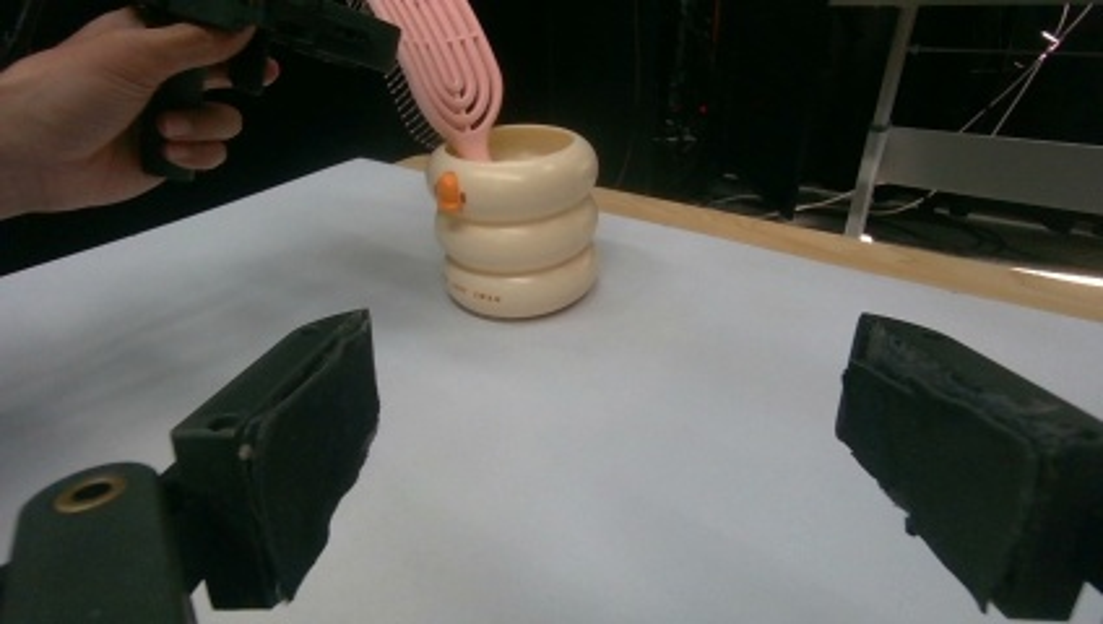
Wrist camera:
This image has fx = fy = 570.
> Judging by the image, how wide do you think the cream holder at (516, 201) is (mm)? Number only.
95
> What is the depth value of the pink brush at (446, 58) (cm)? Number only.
32.5
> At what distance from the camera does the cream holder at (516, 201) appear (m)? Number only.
0.305
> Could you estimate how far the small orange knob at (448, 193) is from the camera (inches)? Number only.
12.1
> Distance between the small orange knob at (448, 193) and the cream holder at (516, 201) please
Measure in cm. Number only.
3.7
